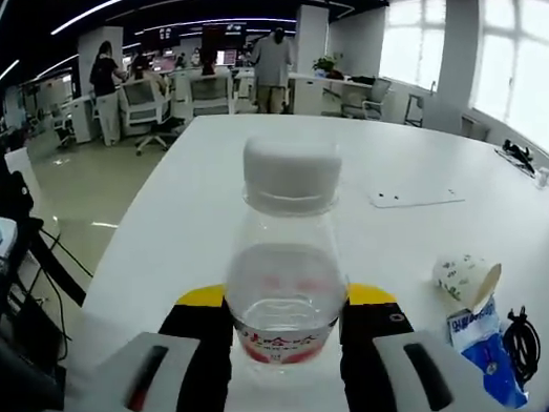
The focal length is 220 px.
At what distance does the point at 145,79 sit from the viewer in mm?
1689

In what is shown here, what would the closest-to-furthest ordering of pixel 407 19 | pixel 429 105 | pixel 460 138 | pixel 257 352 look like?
pixel 257 352 → pixel 460 138 → pixel 429 105 → pixel 407 19

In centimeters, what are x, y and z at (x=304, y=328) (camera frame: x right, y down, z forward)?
(1.2, 4.9, 7.9)

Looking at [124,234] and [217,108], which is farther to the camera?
[217,108]

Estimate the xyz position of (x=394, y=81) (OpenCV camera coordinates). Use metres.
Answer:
(2.177, -2.238, 3.149)

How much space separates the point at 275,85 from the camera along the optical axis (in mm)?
2361

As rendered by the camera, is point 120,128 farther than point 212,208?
Yes

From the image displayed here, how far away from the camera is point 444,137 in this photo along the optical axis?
0.843 metres

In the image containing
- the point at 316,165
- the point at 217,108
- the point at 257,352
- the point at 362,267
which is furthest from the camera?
the point at 217,108

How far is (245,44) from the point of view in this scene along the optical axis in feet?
7.896

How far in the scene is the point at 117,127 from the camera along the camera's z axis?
231.8 centimetres

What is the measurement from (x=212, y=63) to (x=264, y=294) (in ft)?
6.949

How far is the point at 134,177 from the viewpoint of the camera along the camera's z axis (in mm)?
1880

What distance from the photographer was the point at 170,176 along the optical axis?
0.433 meters

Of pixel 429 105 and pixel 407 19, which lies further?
pixel 407 19

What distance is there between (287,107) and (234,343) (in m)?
3.067

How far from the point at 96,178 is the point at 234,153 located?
231.3cm

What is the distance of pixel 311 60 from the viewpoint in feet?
15.519

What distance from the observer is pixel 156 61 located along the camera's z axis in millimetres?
2290

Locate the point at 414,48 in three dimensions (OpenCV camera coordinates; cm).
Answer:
(234.9, -260.9, 247.8)

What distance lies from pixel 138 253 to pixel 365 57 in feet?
18.204

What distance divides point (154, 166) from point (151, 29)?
2.018 metres

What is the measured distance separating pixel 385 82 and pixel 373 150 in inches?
105.53
